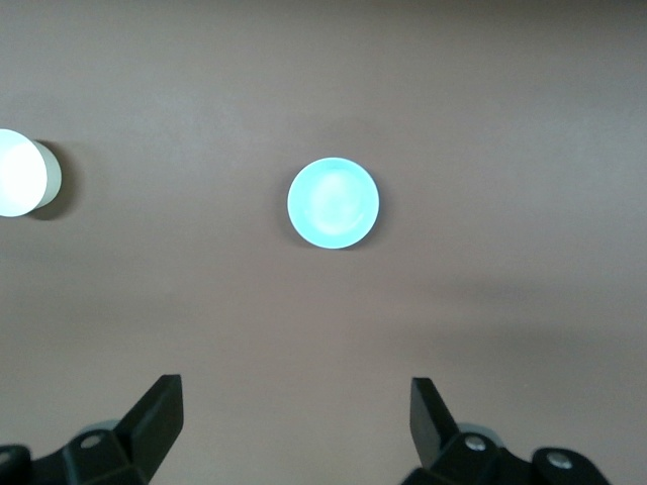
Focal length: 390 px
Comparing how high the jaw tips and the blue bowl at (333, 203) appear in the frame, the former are lower.
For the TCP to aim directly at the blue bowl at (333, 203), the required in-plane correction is 0.02 meters to the right and 0.07 meters up.
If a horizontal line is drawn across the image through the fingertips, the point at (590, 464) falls below it.
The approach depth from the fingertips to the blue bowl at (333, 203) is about 0.40 meters.
